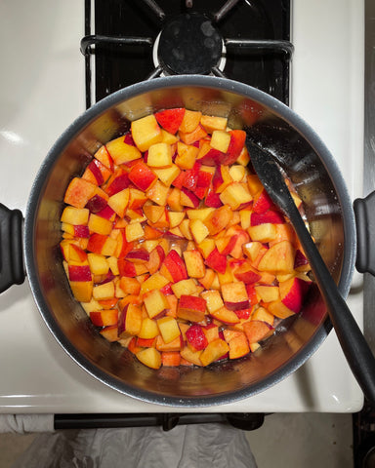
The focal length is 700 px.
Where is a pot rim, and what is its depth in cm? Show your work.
Location: (275, 110)
Opposite edges: (155, 403), (223, 78)
Size in pixels = sqrt((223 - 155)**2 + (403 - 78)**2) = 332 px
Physical size ~ 27.4 cm
Depth = focal length * physical size / size in pixels = 700 * 27.4 / 332 = 57.8 cm
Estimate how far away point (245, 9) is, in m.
0.687
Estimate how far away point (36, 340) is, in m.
0.680
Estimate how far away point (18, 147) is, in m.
0.680
